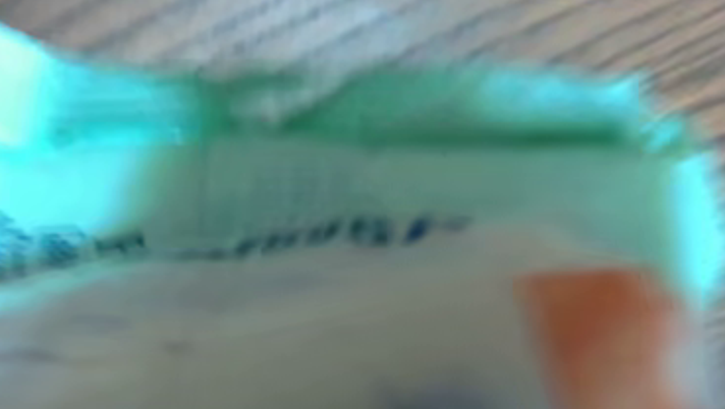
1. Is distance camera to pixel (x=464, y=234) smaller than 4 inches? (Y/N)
N
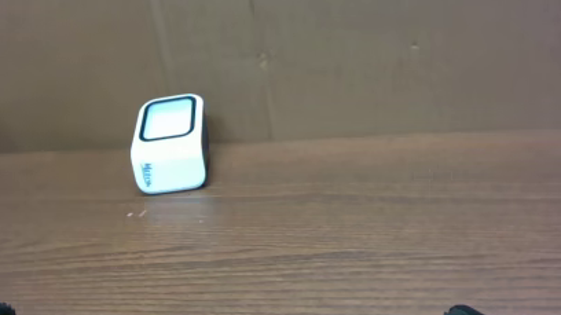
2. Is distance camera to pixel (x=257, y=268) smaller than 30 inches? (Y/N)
Y
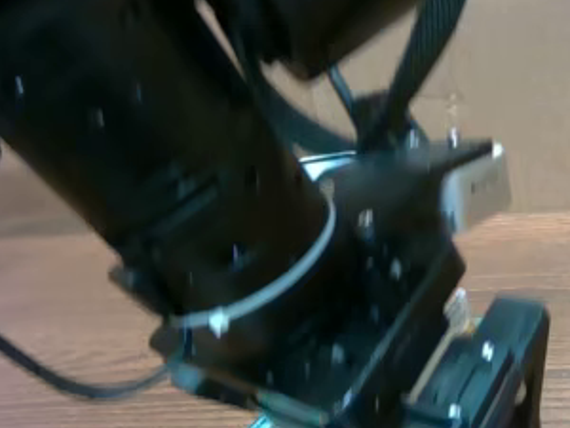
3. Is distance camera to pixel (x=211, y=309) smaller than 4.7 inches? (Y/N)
N
